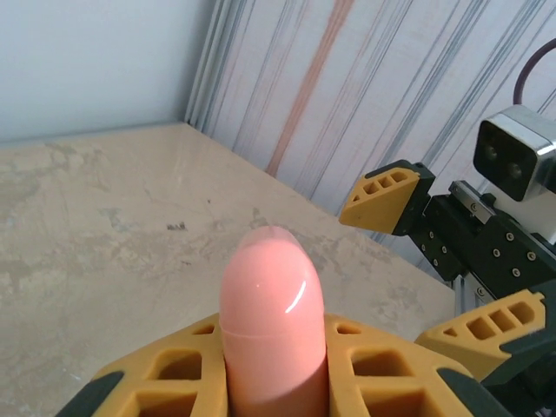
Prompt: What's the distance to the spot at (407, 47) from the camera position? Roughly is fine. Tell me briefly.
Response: The spot at (407, 47) appears at a camera distance of 25 in.

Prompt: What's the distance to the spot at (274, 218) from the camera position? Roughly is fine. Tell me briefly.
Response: The spot at (274, 218) appears at a camera distance of 25 in.

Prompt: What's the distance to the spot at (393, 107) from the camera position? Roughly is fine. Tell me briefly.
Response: The spot at (393, 107) appears at a camera distance of 27 in.

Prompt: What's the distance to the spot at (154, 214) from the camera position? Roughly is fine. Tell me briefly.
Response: The spot at (154, 214) appears at a camera distance of 20 in.

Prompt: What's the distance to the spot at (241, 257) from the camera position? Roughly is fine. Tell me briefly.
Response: The spot at (241, 257) appears at a camera distance of 3 in.

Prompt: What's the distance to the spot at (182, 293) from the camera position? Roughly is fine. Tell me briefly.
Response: The spot at (182, 293) appears at a camera distance of 16 in.

